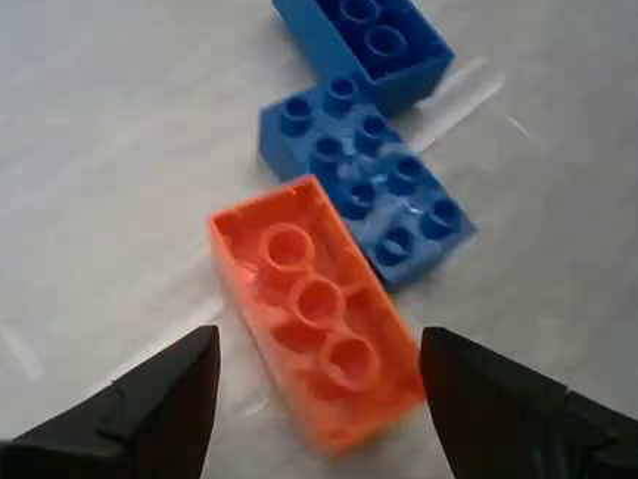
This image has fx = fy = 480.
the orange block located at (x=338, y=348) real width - 3.3 centimeters
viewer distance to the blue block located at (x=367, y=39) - 15.0 centimeters
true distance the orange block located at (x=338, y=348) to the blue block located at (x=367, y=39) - 10.0 centimeters
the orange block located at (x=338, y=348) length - 6.3 centimeters
